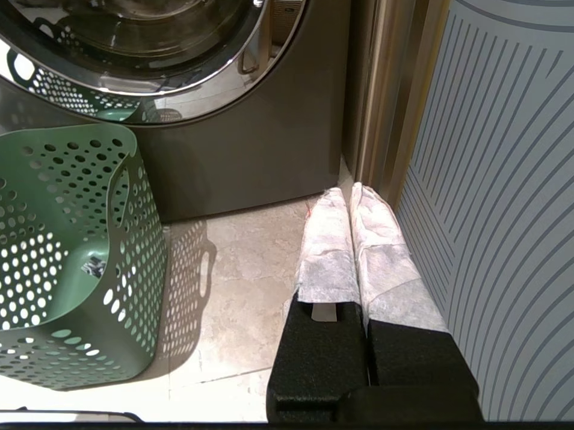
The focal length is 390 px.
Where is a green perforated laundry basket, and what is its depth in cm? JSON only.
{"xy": [47, 251], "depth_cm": 76.9}
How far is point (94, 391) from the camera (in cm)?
67.5
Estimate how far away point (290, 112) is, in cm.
73.9
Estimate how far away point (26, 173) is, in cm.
69.9
